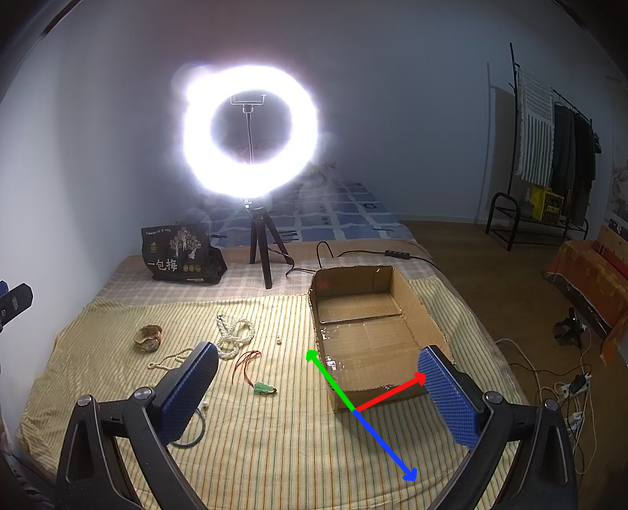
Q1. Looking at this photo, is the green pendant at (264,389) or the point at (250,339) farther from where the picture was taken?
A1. the point at (250,339)

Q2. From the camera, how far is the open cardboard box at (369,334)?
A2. 0.396 metres

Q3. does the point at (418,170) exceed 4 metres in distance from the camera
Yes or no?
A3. no

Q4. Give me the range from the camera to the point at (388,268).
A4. 0.469 metres

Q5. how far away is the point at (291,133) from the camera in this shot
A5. 0.413 metres

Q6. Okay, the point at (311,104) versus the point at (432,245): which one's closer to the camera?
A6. the point at (311,104)

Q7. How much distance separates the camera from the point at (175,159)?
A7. 0.956 metres

